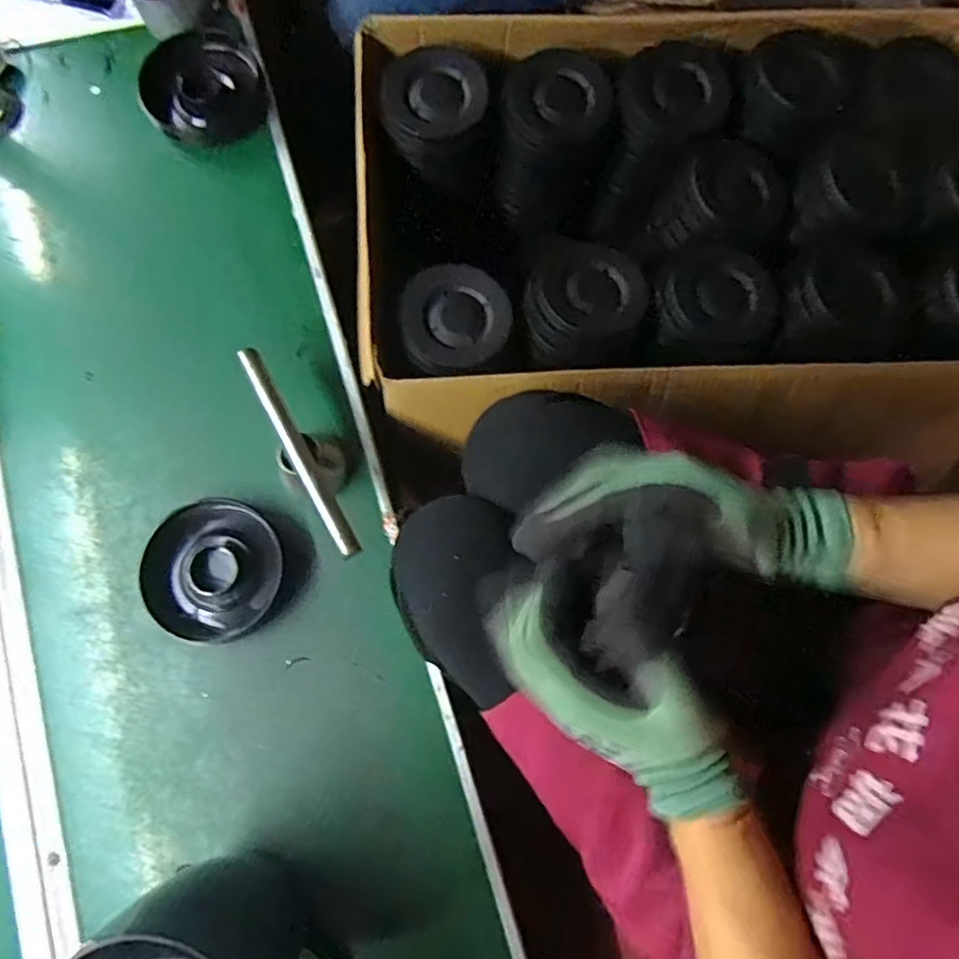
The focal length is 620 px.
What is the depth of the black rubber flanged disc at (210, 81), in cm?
64.1
